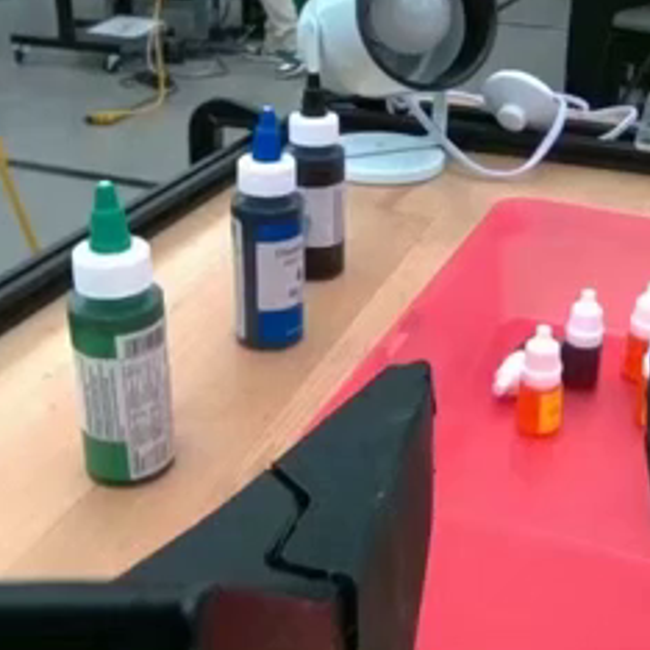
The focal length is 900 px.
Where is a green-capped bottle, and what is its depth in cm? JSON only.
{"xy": [118, 298], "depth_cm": 31.9}
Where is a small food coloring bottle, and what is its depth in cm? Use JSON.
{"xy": [537, 398], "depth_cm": 38.1}
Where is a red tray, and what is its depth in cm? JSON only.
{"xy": [556, 615], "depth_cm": 26.3}
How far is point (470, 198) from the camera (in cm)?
65.9
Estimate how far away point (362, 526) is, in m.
0.07
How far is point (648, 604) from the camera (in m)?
0.25
